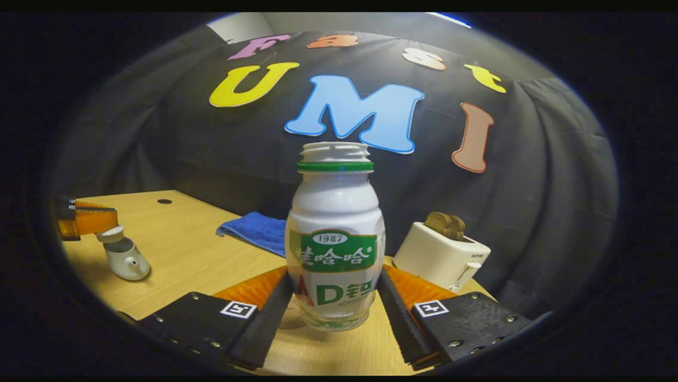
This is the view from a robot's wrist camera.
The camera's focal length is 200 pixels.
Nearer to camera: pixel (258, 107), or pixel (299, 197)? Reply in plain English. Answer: Pixel (299, 197) is in front.
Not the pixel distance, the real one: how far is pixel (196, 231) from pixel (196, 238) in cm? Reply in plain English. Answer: Roughly 3.5 centimetres.
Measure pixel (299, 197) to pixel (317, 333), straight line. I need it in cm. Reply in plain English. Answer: Approximately 19.9 centimetres.
